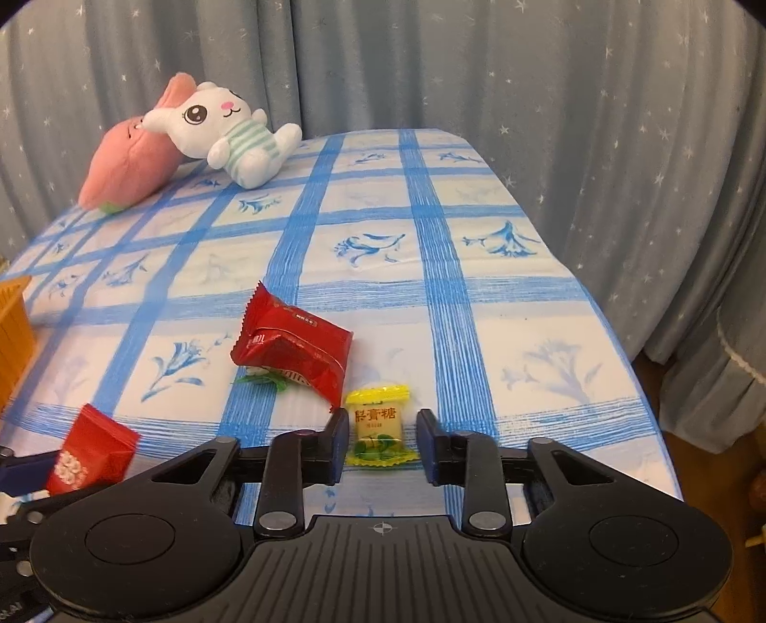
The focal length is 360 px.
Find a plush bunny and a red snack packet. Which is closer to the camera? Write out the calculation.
Plush bunny: pixel (214, 126), depth ≈ 32.7 cm
Red snack packet: pixel (283, 338), depth ≈ 16.6 cm
Depths: 16.6 < 32.7
Closer: red snack packet
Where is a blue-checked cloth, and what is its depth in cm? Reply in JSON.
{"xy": [392, 234], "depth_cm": 29.0}
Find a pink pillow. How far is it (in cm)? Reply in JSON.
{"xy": [134, 161], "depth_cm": 35.5}
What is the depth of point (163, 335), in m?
0.225
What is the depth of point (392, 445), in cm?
15.5
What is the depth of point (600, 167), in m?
0.666
